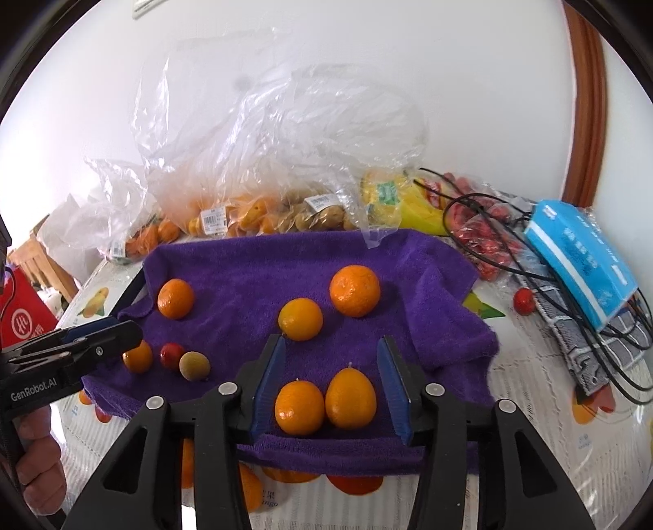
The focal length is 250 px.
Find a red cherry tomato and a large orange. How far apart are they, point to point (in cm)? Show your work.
Red cherry tomato: pixel (525, 301), depth ≈ 19.0 cm
Large orange: pixel (354, 289), depth ≈ 19.6 cm
Offset across the image ≈ 17.0 cm
Depth offset = 19.6 - 19.0 = 0.6 cm
Distance = sqrt(offset across the image^2 + depth offset^2) = sqrt(17.0^2 + 0.6^2) = 17.0 cm
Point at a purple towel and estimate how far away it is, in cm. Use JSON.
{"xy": [241, 280], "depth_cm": 26.5}
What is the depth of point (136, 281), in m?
0.242
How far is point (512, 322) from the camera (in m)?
0.189
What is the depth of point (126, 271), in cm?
31.3
